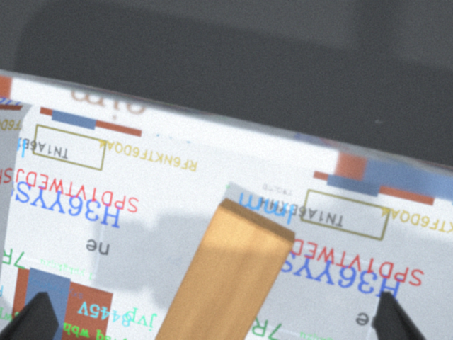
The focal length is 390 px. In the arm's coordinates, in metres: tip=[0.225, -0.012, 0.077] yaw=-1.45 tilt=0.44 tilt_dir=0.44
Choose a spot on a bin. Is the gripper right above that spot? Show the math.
Bin: pixel (161, 194)
Spot straight below the gripper: (220, 298)
Offset right in the image ≈ -0.026 m
Offset up in the image ≈ 0.033 m
Image right, in the arm's axes = (cos(yaw), sin(yaw)) = (cos(-1.45), sin(-1.45)) = (0.121, -0.993)
Image up, in the arm's axes = (-sin(yaw), cos(yaw)) = (0.993, 0.121)
Move = offset right × image right + offset up × image up = -0.026 × (0.121, -0.993) + 0.033 × (0.993, 0.121) = (0.030, 0.030) m
Target = tip + move = (0.225, -0.012) + (0.030, 0.030) = (0.255, 0.018) m
Distance to move = √(0.030² + 0.030²) = 0.042 m
Lined up (within 0.02 m)? 0.042 ≥ 0.02, so no
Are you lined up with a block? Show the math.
Block: pixel (228, 276)
Spot straight below the gripper: (220, 298)
Offset right in the image ≈ 0.003 m
Offset up in the image ≈ 0.009 m
Image right, in the arm's axes = (cos(yaw), sin(yaw)) = (cos(-1.45), sin(-1.45)) = (0.121, -0.993)
Image up, in the arm's axes = (-sin(yaw), cos(yaw)) = (0.993, 0.121)
Move = offset right × image right + offset up × image up = 0.003 × (0.121, -0.993) + 0.009 × (0.993, 0.121) = (0.009, -0.002) m
Target = tip + move = (0.225, -0.012) + (0.009, -0.002) = (0.234, -0.014) m
Distance to move = √(0.009² + (-0.002)²) = 0.009 m
Lined up (within 0.02 m)? 0.009 < 0.02, so yes
